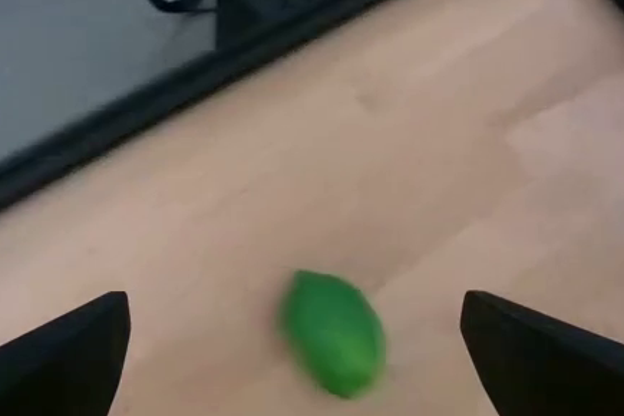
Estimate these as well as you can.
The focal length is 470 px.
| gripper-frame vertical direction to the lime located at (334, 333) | down |
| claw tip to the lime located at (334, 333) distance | 12.1 centimetres |
